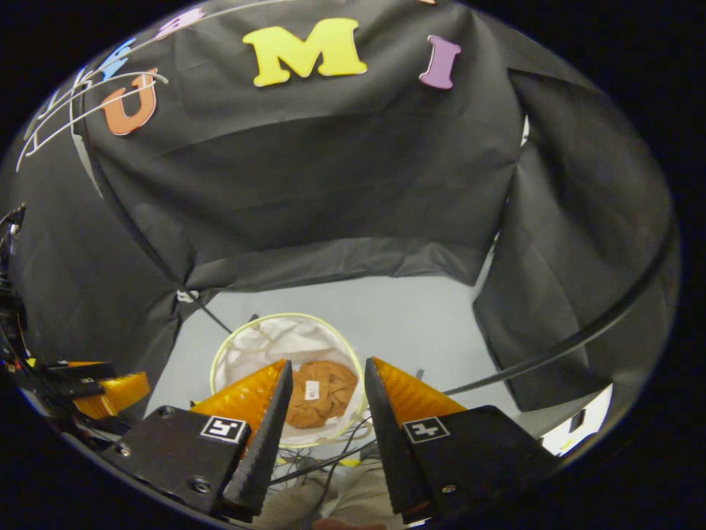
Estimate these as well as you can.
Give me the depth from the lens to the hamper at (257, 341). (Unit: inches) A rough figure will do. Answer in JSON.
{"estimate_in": 23}
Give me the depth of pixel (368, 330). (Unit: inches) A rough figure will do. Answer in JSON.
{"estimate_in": 42}
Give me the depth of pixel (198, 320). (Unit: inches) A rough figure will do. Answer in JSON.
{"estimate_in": 45}
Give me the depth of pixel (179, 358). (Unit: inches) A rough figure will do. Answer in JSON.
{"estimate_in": 39}
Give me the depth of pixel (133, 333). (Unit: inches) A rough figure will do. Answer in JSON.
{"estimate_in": 32}
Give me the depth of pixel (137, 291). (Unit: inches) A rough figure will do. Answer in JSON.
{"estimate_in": 31}
